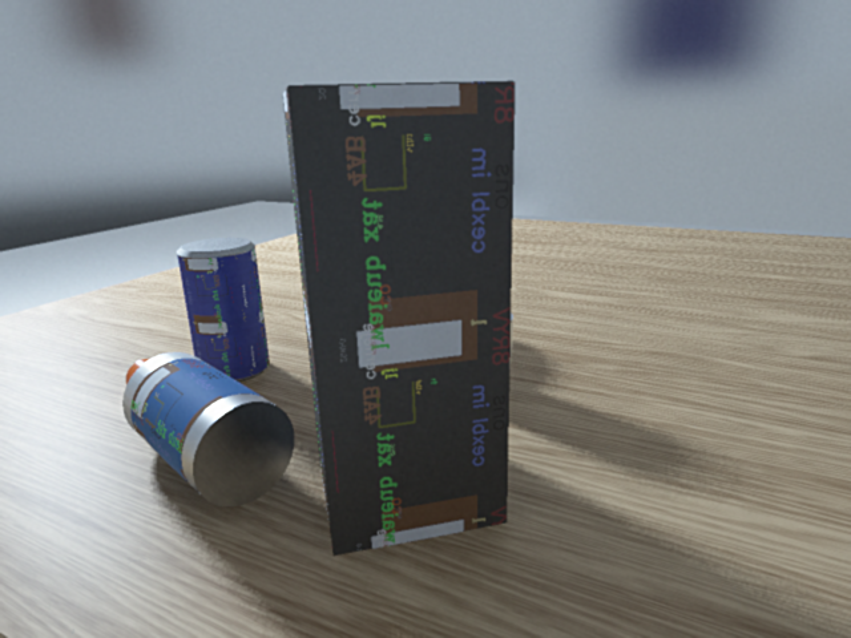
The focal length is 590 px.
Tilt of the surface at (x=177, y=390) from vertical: 64 degrees
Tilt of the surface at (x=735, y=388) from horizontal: 0 degrees
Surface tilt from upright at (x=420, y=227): 0 degrees
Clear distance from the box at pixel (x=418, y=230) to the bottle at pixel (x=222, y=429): 1.5 cm
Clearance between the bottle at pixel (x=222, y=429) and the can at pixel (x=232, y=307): 4.7 cm
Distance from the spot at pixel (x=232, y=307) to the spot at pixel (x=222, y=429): 19.0 cm
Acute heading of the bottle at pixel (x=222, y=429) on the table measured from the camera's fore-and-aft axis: 43 degrees
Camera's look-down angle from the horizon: 19 degrees
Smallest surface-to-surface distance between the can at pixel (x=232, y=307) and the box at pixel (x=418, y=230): 15.3 cm
